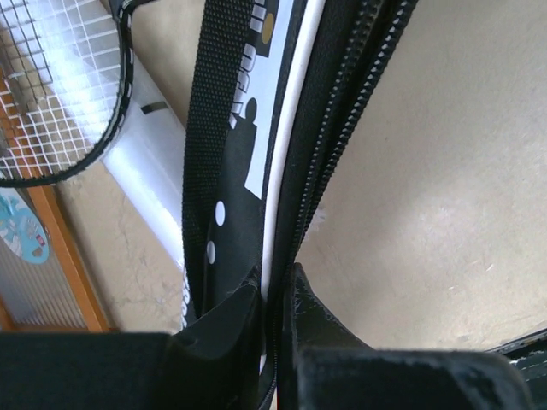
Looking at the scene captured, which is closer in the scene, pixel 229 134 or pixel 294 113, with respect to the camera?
pixel 294 113

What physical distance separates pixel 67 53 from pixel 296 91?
0.21m

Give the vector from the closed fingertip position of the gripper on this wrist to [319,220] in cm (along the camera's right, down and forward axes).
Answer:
(3.3, -1.4, 14.5)

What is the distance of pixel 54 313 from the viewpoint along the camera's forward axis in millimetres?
460

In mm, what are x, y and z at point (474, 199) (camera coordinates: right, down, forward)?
(138, -4, 241)

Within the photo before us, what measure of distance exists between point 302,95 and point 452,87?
169 millimetres

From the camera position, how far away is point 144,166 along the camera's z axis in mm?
259

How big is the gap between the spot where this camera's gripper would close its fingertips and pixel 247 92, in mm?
77

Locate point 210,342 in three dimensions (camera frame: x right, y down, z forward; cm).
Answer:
(-1.2, 2.7, 7.4)

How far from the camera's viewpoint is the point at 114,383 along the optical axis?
33 mm

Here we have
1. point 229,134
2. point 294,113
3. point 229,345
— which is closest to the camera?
point 229,345

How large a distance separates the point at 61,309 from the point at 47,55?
1.043 feet

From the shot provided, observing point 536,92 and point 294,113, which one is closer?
point 294,113

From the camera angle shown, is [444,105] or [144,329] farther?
[144,329]

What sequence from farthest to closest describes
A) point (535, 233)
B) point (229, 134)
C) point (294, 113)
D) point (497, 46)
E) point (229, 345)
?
1. point (535, 233)
2. point (497, 46)
3. point (229, 134)
4. point (294, 113)
5. point (229, 345)

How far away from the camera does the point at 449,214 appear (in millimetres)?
251

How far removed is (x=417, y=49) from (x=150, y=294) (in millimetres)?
344

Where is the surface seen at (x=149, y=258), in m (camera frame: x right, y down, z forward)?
(-0.124, 0.054, 0.382)

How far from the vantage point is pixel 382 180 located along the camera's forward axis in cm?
26.1

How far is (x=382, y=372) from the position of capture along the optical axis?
0.03 m

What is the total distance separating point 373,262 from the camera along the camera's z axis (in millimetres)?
288

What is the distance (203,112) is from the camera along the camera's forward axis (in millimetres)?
173

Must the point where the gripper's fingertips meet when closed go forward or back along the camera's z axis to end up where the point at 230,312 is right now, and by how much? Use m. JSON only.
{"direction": "back", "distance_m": 0.053}

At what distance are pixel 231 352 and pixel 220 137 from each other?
0.406ft

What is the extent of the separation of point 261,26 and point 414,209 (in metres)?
0.17

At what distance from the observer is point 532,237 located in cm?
23.5

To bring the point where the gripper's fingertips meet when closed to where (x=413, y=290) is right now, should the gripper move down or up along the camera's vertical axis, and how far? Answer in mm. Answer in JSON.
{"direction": "down", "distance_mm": 42}
